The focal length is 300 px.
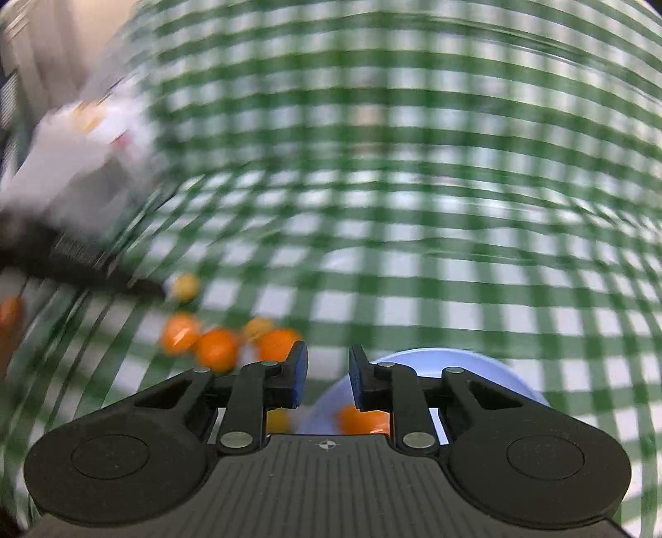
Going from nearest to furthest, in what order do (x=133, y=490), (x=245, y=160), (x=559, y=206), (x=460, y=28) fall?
(x=133, y=490), (x=460, y=28), (x=559, y=206), (x=245, y=160)

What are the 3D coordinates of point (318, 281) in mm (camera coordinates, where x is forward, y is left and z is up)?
(312, 9, -5)

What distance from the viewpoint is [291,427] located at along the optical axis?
213 millimetres

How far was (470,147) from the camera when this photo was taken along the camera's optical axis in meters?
0.39

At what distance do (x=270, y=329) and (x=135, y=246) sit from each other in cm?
25.6

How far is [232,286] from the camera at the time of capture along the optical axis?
0.32 meters

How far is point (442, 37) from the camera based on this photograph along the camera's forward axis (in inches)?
12.05

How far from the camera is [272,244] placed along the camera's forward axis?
354mm

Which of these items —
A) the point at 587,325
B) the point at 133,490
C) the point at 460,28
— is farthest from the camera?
the point at 460,28

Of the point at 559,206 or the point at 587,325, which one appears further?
the point at 559,206

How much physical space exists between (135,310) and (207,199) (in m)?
0.21

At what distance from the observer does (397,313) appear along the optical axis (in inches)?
10.87

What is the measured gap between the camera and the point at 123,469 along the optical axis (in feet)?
0.13

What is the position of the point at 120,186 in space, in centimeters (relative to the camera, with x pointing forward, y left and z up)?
(39.3, 32.6, 14.3)

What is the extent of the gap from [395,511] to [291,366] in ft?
0.25

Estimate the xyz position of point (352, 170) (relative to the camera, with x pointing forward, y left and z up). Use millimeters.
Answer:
(444, -38, 158)

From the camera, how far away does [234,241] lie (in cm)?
36.3

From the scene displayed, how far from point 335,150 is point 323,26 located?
0.638 feet

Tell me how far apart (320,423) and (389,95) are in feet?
1.34

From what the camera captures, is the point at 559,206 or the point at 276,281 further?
the point at 559,206

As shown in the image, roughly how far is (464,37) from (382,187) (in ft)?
0.85

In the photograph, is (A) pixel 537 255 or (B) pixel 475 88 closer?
(A) pixel 537 255

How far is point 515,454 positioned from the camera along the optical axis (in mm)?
46
